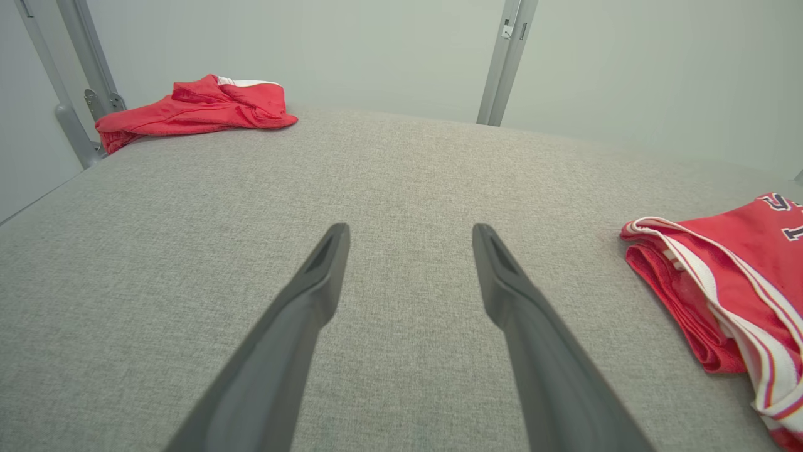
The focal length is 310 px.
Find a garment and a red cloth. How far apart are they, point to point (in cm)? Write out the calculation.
Garment: pixel (717, 262), depth ≈ 22.9 cm
Red cloth: pixel (210, 105), depth ≈ 38.8 cm
Difference in the image plane ≈ 52.4 cm
Depth difference = 38.8 − 22.9 = 15.9 cm
Total distance = √(difference in the image plane² + depth difference²) = √(52.4² + 15.9²) = 54.8 cm
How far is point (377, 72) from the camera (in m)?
0.75
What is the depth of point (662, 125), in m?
0.81
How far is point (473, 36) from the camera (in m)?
0.70
